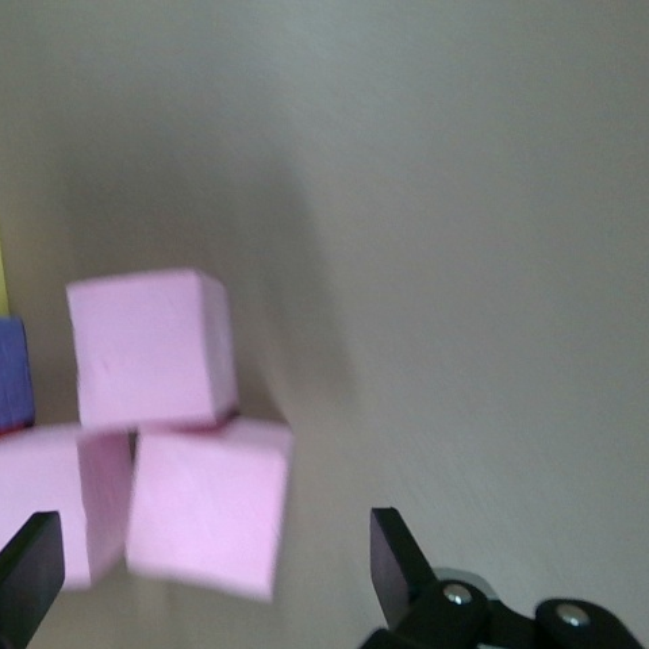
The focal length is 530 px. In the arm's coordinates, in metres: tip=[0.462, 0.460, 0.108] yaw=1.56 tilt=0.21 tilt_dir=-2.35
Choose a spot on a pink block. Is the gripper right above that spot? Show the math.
Pink block: pixel (208, 500)
Going straight down, the gripper lands at: (242, 477)
Offset right in the picture ≈ -0.014 m
Offset up in the picture ≈ -0.009 m
Picture right, in the arm's axes = (cos(yaw), sin(yaw)) = (cos(1.56), sin(1.56)) = (0.011, 1.000)
Picture up, in the arm's axes = (-sin(yaw), cos(yaw)) = (-1.000, 0.011)
Move = offset right × picture right + offset up × picture up = -0.014 × (0.011, 1.000) + (-0.009) × (-1.000, 0.011) = (0.009, -0.014) m
Goal = tip + move = (0.462, 0.460) + (0.009, -0.014) = (0.471, 0.446) m
Distance to move = √(0.009² + (-0.014)²) = 0.017 m
Lined up (within 0.02 m)? 0.017 < 0.02, so yes
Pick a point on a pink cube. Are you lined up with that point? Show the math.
Pink cube: pixel (69, 469)
Going straight down, the gripper lands at: (242, 477)
Offset right in the picture ≈ -0.075 m
Offset up in the picture ≈ 0.001 m
Picture right, in the arm's axes = (cos(yaw), sin(yaw)) = (cos(1.56), sin(1.56)) = (0.011, 1.000)
Picture up, in the arm's axes = (-sin(yaw), cos(yaw)) = (-1.000, 0.011)
Move = offset right × picture right + offset up × picture up = -0.075 × (0.011, 1.000) + 0.001 × (-1.000, 0.011) = (-0.002, -0.075) m
Goal = tip + move = (0.462, 0.460) + (-0.002, -0.075) = (0.460, 0.385) m
Distance to move = √((-0.002)² + (-0.075)²) = 0.075 m
Lined up (within 0.02 m)? 0.075 ≥ 0.02, so no
